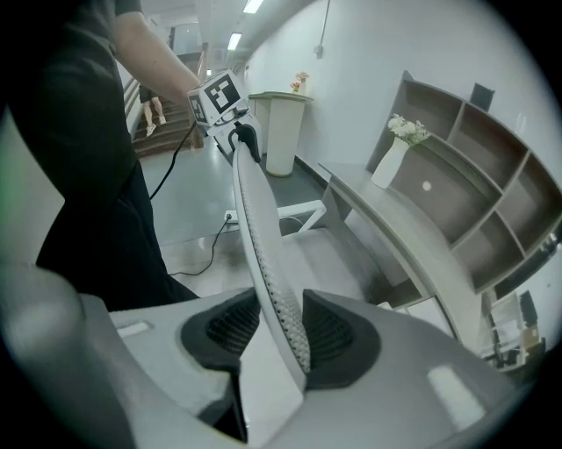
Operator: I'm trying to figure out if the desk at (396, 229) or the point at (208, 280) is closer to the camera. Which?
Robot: desk at (396, 229)
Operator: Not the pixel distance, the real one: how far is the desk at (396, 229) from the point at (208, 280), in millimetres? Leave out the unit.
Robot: 1091
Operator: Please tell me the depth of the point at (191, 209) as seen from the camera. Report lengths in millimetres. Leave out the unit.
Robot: 911
